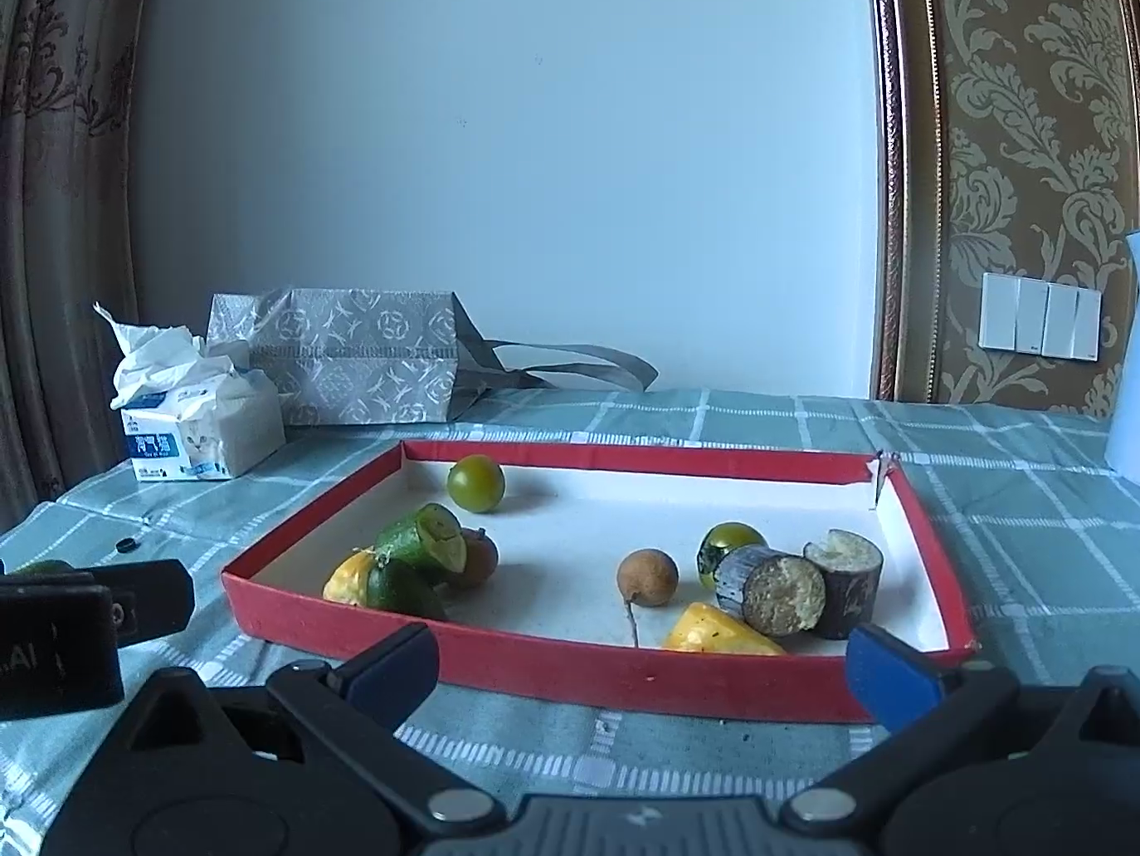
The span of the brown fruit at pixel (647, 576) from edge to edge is 27 mm.
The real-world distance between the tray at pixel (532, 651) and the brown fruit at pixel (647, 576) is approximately 77 mm.
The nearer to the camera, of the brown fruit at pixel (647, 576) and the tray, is the tray.
